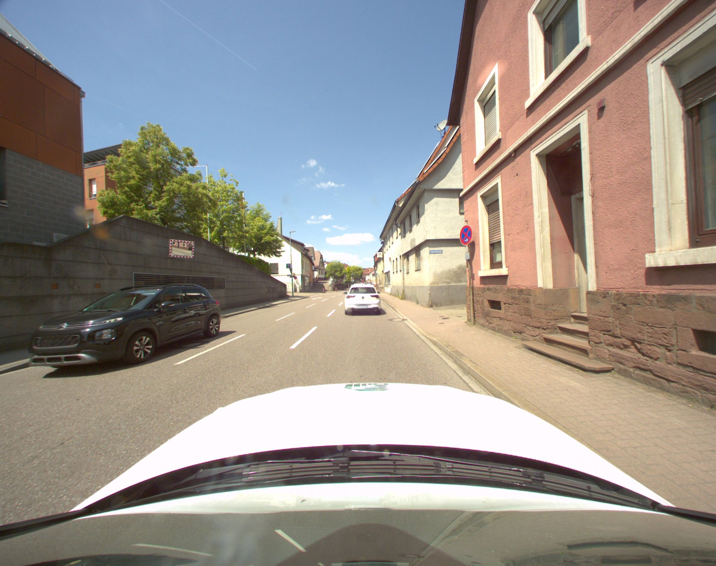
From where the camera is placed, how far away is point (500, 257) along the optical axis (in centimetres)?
637

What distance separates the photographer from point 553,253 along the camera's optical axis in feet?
16.6

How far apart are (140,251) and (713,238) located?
15127 mm

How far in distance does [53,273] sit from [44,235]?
294 centimetres

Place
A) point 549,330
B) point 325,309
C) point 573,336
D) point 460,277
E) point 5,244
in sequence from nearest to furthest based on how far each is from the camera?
point 573,336
point 549,330
point 5,244
point 460,277
point 325,309

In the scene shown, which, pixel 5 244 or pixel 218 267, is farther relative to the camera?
pixel 218 267

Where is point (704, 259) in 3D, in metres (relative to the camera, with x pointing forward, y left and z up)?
(2.59, -3.31, 0.21)

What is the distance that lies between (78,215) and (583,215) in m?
15.9

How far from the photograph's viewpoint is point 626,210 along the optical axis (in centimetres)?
337

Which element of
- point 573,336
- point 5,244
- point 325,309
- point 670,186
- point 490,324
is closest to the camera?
point 670,186

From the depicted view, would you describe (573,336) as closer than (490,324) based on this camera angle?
Yes

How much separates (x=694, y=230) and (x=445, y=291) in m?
10.1

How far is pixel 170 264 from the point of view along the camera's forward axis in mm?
12587

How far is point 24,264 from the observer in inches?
282

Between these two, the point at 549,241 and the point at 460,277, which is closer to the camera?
the point at 549,241

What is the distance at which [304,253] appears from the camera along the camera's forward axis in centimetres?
4728

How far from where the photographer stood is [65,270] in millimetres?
8130

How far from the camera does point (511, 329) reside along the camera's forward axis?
19.9 ft

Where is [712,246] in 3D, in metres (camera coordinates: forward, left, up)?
(2.73, -3.56, 0.35)

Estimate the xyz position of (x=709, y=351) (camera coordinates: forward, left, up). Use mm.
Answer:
(2703, -3494, -702)

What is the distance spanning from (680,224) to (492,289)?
3922 mm

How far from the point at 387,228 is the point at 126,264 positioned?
71.5 feet

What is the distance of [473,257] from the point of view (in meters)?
7.84
